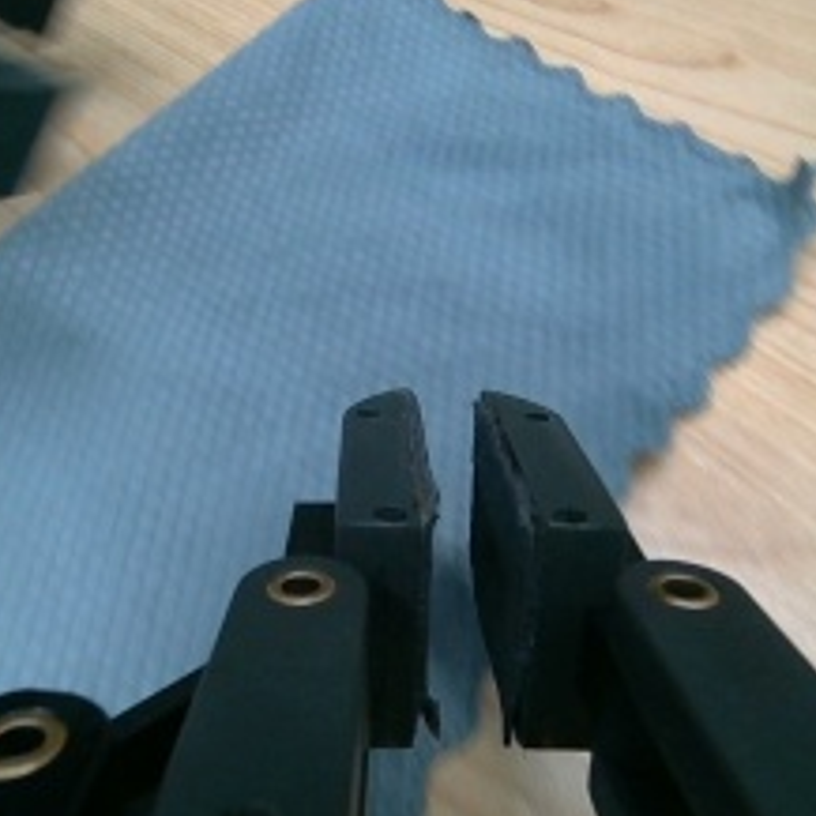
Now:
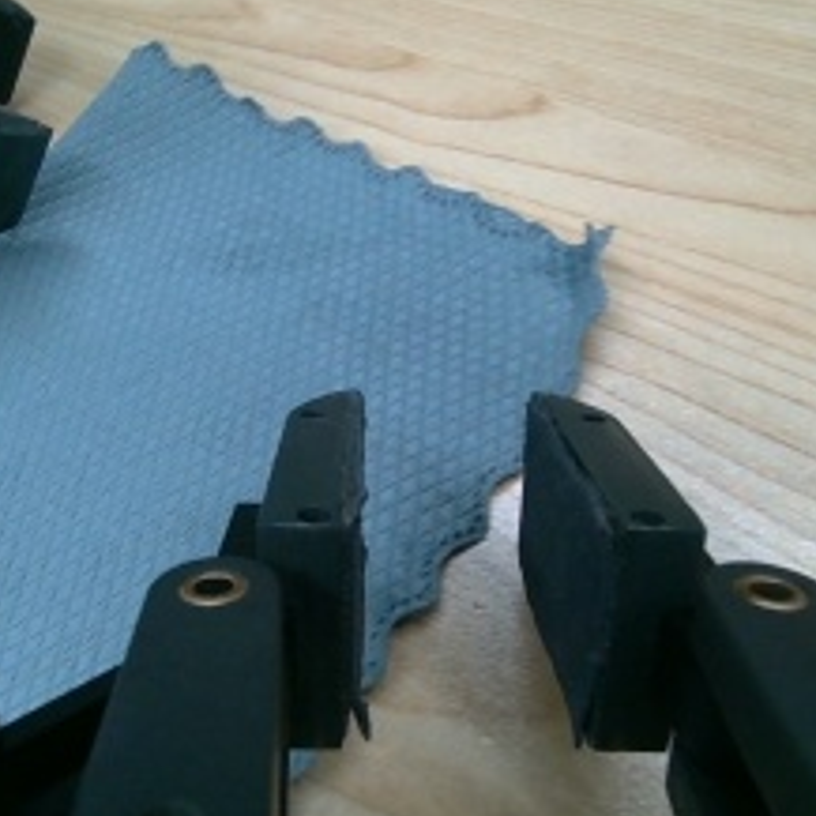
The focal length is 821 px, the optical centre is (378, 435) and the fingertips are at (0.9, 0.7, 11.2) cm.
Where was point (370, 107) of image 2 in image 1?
[571, 42]
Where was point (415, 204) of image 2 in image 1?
[626, 130]
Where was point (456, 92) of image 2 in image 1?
[653, 39]
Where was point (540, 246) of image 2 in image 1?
[747, 176]
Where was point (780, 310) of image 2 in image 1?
out of view
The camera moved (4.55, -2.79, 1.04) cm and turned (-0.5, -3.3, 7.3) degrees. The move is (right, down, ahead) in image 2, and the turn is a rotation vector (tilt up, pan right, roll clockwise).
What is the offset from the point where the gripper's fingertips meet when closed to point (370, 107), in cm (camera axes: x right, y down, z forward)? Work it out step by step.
In image 1: (571, 42)
Lens distortion: small
Corrected for the turn = (571, 42) rotated by (0.5, 3.3, -7.3) degrees = (569, 3)
Disparity in x = 569 - 370 = 199 px
Pixels from centre = 569 - 378 = 191 px
Depth = (focal length * move right - pixels from centre * move ahead) / disparity = (821 * 4.55 - 191 * 1.04) / 199 = (3735.55 - 198.64) / 199 = 3536.91 / 199 = 17.8 cm
Right of the camera = (x - centre x) * depth / focal length = (370 - 378) * 17.8 / 821 = -0.2 cm
Down from the camera = (y - centre y) * depth / focal length = (107 - 435) * 17.8 / 821 = -7.1 cm
Offset = (right, down, depth) - fingertips = (-0.2, -7.1, 17.8) - (0.9, 0.7, 11.2) = (-1.1, -7.8, 6.6) cm
Is that point where the fingertips would close? no
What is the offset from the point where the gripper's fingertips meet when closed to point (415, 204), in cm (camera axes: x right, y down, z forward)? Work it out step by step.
In image 1: (626, 130)
Lens distortion: small
Corrected for the turn = (626, 130) rotated by (0.5, 3.3, -7.3) degrees = (637, 83)
Disparity in x = 637 - 415 = 222 px
Pixels from centre = 637 - 378 = 259 px
Depth = (focal length * move right - pixels from centre * move ahead) / disparity = (821 * 4.55 - 259 * 1.04) / 222 = (3735.55 - 269.36) / 222 = 3466.19 / 222 = 15.6 cm
Right of the camera = (x - centre x) * depth / focal length = (415 - 378) * 15.6 / 821 = 0.7 cm
Down from the camera = (y - centre y) * depth / focal length = (204 - 435) * 15.6 / 821 = -4.4 cm
Offset = (right, down, depth) - fingertips = (0.7, -4.4, 15.6) - (0.9, 0.7, 11.2) = (-0.2, -5.1, 4.4) cm
Is that point where the fingertips would close? no
